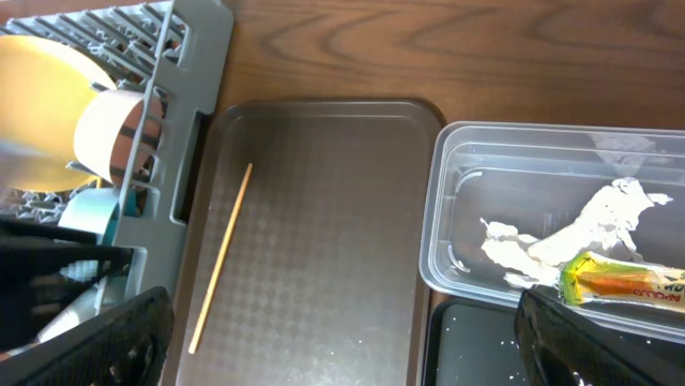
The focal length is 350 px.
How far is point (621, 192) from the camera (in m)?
0.298
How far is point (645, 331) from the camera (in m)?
0.258
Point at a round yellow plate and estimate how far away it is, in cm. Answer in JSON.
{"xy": [48, 73], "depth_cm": 41.5}
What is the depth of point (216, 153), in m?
0.459
